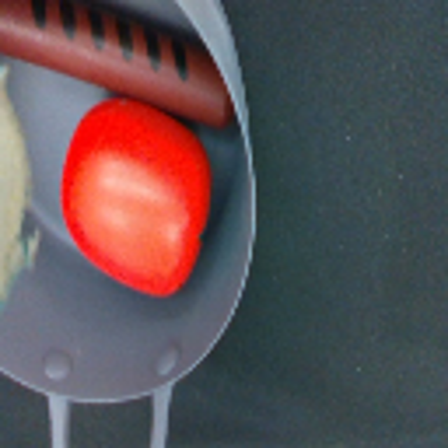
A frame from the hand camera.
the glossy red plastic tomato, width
Approximately 2.2 inches
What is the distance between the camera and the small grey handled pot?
Approximately 6.6 inches
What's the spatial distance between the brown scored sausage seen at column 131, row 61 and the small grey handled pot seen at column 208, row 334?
Approximately 3.4 inches
